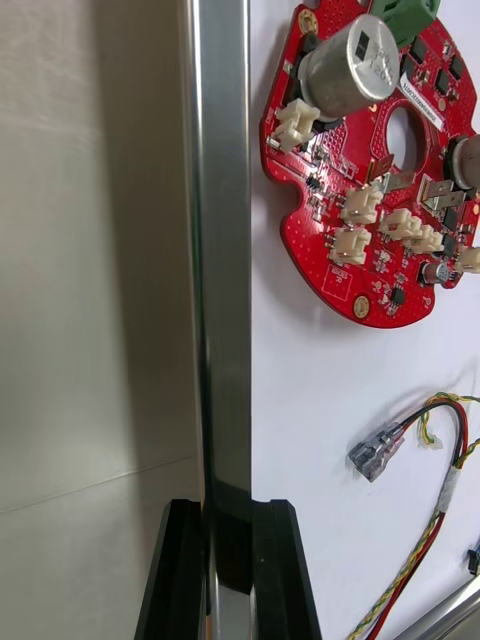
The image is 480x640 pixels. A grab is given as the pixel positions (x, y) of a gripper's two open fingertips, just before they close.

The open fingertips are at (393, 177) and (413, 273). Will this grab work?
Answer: No

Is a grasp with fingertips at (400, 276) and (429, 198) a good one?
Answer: Yes

